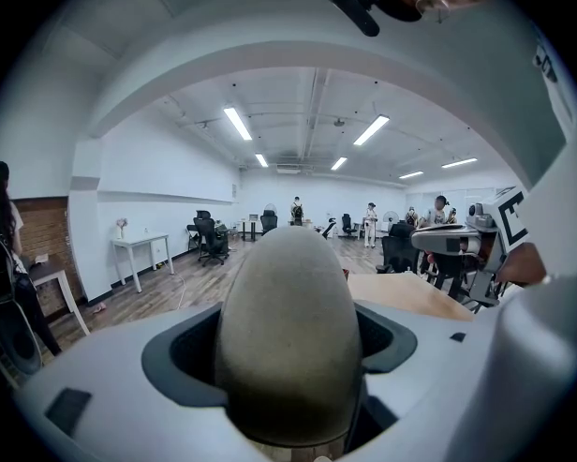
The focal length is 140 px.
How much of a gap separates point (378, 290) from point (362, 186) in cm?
645.3

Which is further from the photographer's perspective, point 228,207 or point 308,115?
point 228,207

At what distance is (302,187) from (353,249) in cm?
343.3

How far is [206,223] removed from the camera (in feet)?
8.03

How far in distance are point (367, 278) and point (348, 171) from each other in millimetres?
5966

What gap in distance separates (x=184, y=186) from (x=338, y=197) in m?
5.72

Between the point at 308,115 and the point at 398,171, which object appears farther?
the point at 398,171

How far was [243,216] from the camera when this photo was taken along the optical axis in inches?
247.68

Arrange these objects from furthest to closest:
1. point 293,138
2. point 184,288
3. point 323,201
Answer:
point 323,201 → point 293,138 → point 184,288

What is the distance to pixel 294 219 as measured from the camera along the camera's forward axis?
4990 mm

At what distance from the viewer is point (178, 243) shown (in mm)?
2844

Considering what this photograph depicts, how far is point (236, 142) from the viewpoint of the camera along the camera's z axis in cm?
388.5

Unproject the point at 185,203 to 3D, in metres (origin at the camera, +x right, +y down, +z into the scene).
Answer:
(-2.526, -0.674, 3.010)

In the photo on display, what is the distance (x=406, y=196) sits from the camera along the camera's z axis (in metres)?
5.51

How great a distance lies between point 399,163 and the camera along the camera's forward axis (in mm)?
4869

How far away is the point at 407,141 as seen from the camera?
3.20m

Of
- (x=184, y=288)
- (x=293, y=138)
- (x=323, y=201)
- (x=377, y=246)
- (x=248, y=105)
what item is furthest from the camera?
(x=323, y=201)

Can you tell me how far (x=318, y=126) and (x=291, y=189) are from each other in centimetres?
303.5

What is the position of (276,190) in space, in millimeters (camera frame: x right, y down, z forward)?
(-525, -1805, 6165)

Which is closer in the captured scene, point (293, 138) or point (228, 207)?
point (293, 138)

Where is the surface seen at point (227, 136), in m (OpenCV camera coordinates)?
(-1.743, -2.698, 3.400)

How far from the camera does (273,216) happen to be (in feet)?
13.06

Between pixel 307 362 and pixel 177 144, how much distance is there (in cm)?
384.1
